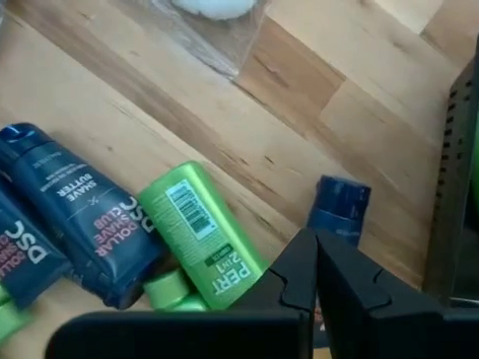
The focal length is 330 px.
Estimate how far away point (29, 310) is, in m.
0.195
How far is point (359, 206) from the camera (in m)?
0.174
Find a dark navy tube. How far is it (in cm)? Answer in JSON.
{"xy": [92, 212], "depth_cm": 17.3}
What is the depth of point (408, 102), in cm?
19.4
